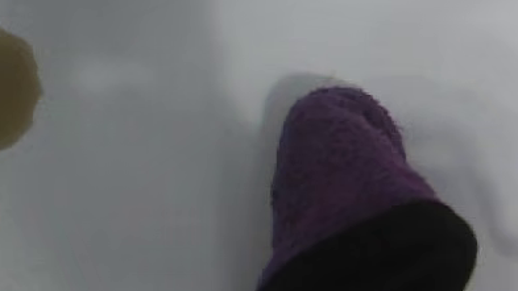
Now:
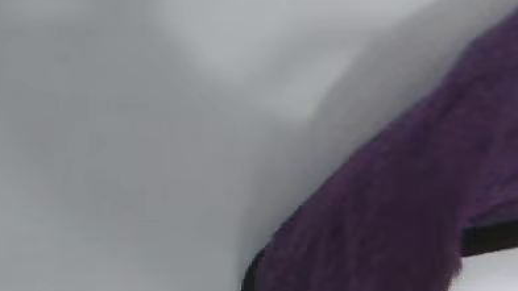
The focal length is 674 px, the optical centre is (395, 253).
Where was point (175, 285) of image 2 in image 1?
out of view
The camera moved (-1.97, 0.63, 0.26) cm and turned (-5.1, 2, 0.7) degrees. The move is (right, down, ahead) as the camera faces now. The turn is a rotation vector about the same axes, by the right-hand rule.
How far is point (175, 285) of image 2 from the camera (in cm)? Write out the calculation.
In image 1: out of view, so can't triangulate
Estimated depth ≈ 18.0 cm
